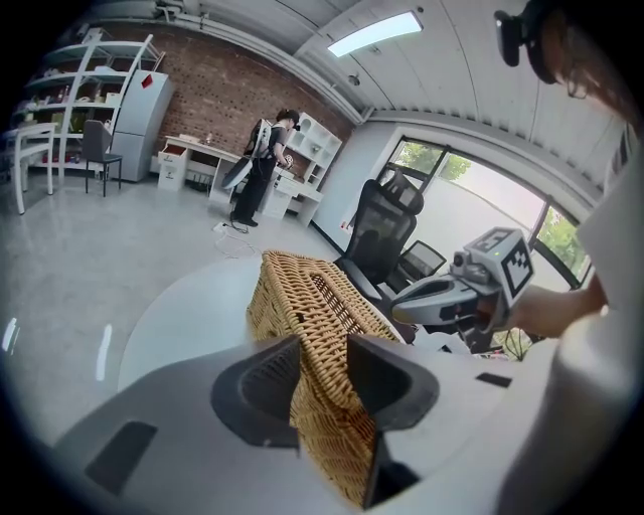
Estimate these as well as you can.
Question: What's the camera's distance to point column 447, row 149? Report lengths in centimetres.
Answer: 167.9 cm.

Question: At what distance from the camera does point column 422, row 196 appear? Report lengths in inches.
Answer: It's roughly 32.8 in from the lens.

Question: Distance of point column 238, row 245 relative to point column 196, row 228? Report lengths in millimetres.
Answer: Best guess: 494 mm.

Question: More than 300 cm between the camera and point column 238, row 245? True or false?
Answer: false

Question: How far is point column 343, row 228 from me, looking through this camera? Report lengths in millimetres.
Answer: 2840 mm.

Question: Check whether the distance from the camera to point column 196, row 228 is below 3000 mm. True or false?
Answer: true

